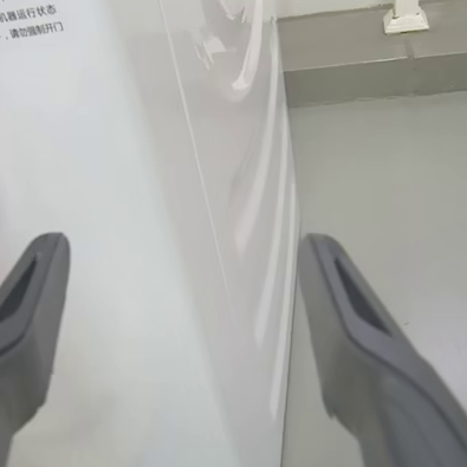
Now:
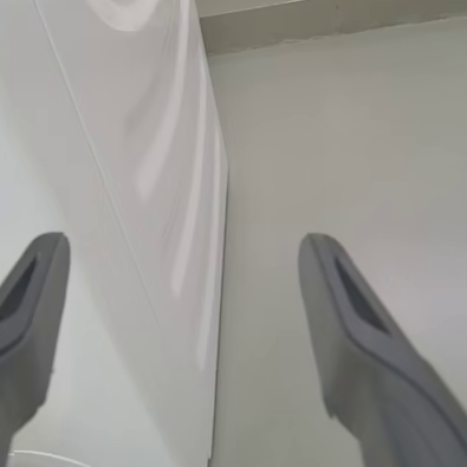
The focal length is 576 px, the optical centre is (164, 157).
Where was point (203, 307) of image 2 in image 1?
[278, 360]
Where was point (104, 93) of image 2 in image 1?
[218, 161]
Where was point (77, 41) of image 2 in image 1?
[203, 117]
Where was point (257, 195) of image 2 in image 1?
hidden
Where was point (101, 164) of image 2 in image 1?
[213, 225]
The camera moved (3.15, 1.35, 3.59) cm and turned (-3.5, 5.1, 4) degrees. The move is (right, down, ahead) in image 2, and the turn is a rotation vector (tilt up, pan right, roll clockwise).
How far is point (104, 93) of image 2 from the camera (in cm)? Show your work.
Same point in image 1: (218, 161)
Lens distortion: small
Without the rotation = (218, 161) rotated by (3.5, -5.1, -4) degrees = (166, 124)
Parallax in x = 166 - 104 = 62 px
Pixels from centre = 166 - 164 = 2 px
Depth = (focal length · move right - pixels from centre · move ahead) / parallax = (576 · 3.15 - 2 · 3.59) / 62 = (1814.4 - 7.18) / 62 = 1807.22 / 62 = 29.1 cm
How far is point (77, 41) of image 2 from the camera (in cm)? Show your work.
Same point in image 1: (203, 117)
Lens distortion: small
Without the rotation = (203, 117) rotated by (3.5, -5.1, -4) degrees = (148, 81)
Parallax in x = 148 - 77 = 71 px
Pixels from centre = 148 - 164 = -16 px
Depth = (focal length · move right - pixels from centre · move ahead) / parallax = (576 · 3.15 - (-16) · 3.59) / 71 = (1814.4 - (-57.44)) / 71 = 1871.84 / 71 = 26.4 cm
